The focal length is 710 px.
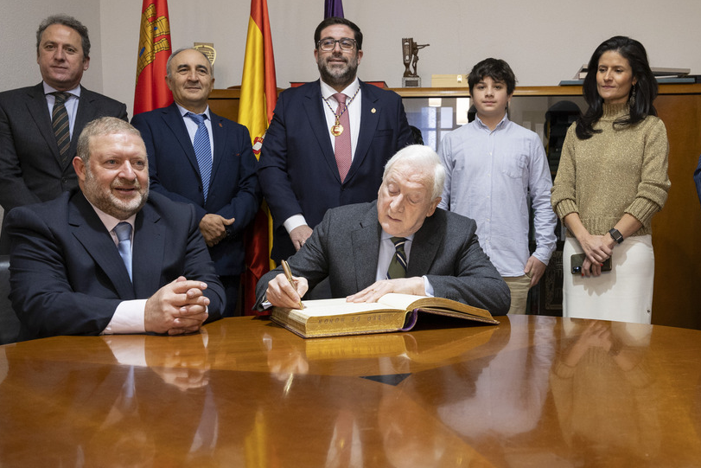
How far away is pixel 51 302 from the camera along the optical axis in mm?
1759

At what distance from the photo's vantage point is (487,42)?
4741 mm

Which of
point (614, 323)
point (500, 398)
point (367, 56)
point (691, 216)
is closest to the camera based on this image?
point (500, 398)

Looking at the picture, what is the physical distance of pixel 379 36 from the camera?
4.83m

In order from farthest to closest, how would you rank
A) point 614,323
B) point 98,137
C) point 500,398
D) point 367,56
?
1. point 367,56
2. point 98,137
3. point 614,323
4. point 500,398

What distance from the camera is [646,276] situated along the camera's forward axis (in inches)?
113

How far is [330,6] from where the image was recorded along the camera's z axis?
4283 mm

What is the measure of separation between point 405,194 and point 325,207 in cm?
106

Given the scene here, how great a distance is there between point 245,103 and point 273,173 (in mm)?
1065

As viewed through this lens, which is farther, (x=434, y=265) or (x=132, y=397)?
(x=434, y=265)

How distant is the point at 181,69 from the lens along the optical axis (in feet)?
11.1

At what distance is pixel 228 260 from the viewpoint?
318cm

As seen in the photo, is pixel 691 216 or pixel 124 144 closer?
pixel 124 144

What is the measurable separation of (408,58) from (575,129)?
1694 millimetres

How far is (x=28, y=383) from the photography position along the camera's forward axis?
3.93ft

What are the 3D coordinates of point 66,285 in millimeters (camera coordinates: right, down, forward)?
(-715, 131, 1872)

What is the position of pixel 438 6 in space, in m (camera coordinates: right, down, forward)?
(0.59, -1.51, 4.77)

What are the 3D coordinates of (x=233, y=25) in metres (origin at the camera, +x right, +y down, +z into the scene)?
(-0.78, -1.40, 4.94)

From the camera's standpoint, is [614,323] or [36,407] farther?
[614,323]

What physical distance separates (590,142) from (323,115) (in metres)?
1.17

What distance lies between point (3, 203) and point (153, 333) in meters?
1.76

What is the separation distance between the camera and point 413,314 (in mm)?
1656

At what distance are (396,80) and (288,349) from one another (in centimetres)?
365
